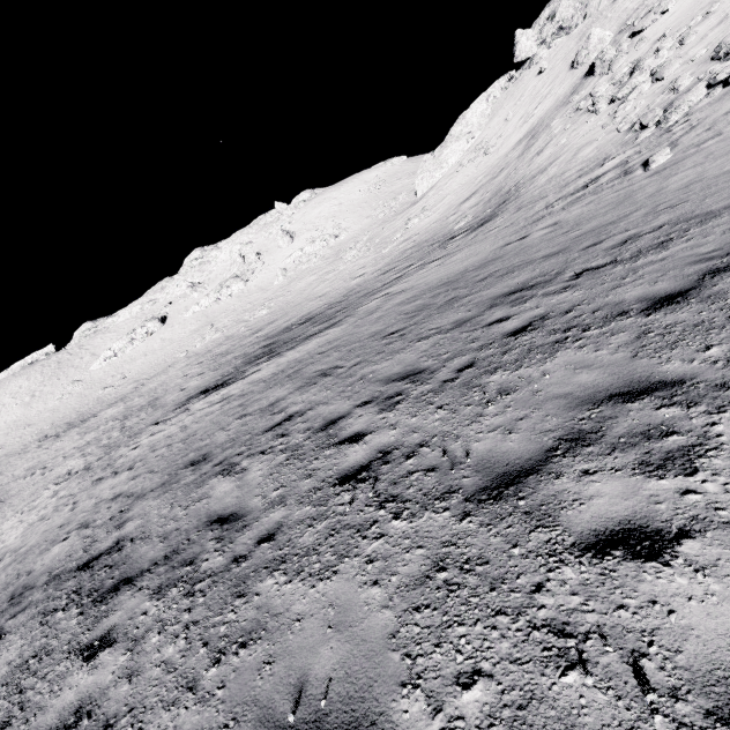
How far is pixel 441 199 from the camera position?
128 ft

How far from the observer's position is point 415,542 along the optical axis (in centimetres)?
351

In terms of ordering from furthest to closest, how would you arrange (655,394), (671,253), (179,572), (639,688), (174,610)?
1. (671,253)
2. (179,572)
3. (174,610)
4. (655,394)
5. (639,688)

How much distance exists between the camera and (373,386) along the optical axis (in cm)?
789

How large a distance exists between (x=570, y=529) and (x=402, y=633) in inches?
59.4

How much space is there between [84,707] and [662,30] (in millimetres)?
37260

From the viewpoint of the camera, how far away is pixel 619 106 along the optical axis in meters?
21.0

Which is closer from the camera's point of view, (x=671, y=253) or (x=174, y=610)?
(x=174, y=610)

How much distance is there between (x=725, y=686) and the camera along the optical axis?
1.80 metres

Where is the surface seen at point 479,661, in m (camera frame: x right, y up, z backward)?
(0.73, -1.89, -2.36)

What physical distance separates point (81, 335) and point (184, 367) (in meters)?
43.7

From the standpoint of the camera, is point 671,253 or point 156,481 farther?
point 156,481

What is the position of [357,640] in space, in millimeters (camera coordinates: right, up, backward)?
(-59, -2150, -2881)

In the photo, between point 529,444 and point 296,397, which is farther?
point 296,397

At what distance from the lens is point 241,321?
1843 inches

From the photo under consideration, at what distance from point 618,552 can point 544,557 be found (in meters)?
0.48

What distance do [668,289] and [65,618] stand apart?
34.0 ft

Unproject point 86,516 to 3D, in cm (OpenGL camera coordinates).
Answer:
(-806, -438, -1064)

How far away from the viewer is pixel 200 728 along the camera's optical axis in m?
2.84

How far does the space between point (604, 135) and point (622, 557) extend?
85.7ft

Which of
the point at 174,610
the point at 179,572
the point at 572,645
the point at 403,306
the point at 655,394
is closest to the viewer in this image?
the point at 572,645

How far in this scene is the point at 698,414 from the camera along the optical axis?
10.9 ft

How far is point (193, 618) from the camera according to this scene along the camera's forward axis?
13.2 ft
